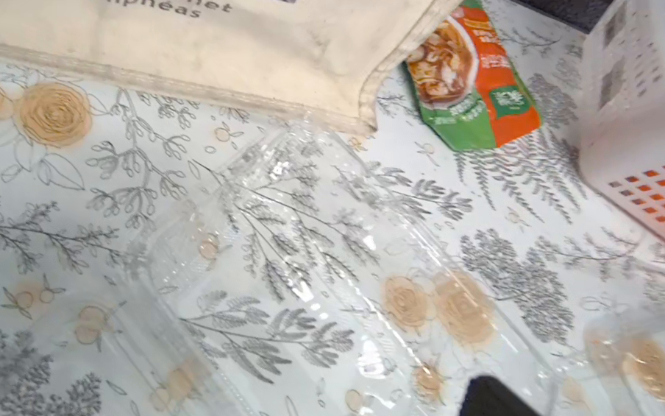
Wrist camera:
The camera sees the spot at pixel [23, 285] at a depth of 8.0 inches.
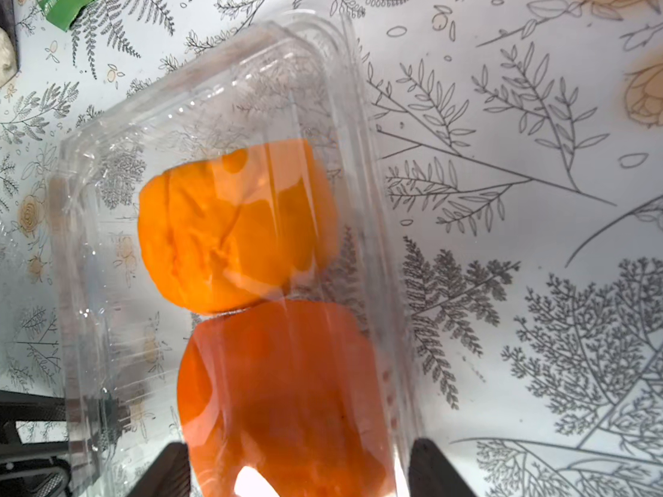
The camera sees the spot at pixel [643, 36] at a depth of 5.2 inches.
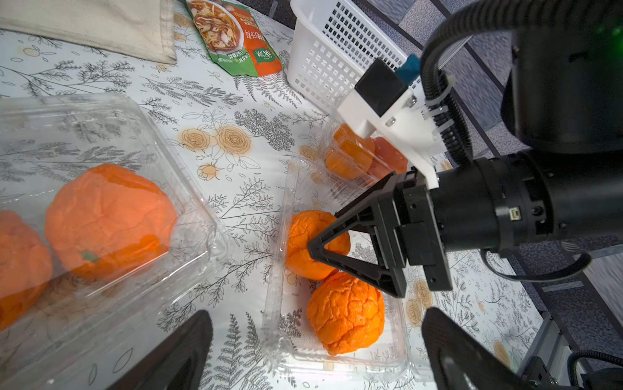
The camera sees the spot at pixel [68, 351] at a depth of 5.0 inches.
